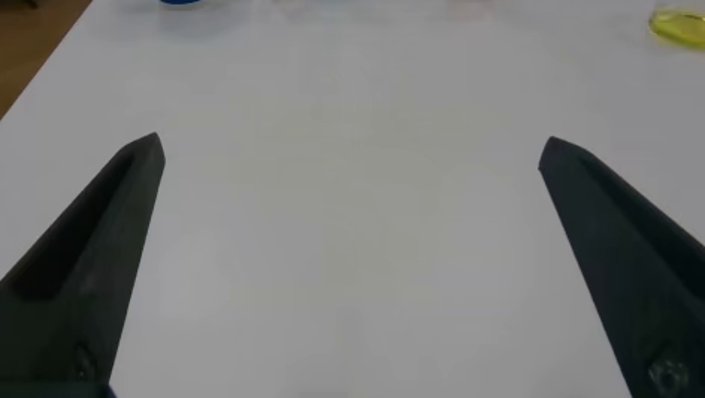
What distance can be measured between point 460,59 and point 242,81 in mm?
192

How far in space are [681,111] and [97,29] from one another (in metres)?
0.51

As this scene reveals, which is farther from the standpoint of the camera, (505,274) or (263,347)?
(505,274)

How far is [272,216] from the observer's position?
29.6 centimetres

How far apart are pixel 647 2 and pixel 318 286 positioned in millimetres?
484

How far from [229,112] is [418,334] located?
0.711 ft

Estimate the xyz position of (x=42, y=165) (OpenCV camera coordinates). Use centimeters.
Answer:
(-21.5, -2.3, 31.6)

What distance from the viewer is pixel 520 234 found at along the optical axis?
0.975 ft

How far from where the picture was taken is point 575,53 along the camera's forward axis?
0.44 metres

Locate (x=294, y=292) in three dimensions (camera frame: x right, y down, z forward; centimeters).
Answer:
(-3.2, 5.0, 26.2)

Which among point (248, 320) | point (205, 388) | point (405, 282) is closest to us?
point (205, 388)

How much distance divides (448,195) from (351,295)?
3.85 inches

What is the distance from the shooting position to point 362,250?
11.15 inches

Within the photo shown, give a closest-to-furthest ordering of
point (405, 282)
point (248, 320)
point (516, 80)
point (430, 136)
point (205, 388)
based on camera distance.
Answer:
point (205, 388)
point (248, 320)
point (405, 282)
point (430, 136)
point (516, 80)

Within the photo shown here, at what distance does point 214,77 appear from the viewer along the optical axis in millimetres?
394

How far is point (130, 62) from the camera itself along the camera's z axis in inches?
15.95

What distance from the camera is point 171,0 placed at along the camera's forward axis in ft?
1.54

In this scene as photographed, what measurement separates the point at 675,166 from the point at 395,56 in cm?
22.6

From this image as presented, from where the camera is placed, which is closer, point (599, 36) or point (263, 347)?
point (263, 347)

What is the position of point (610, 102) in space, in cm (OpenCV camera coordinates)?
(20.2, -7.6, 39.1)

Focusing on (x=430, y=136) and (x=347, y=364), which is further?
(x=430, y=136)

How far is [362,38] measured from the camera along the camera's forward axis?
17.61 inches

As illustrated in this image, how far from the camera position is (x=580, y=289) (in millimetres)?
274
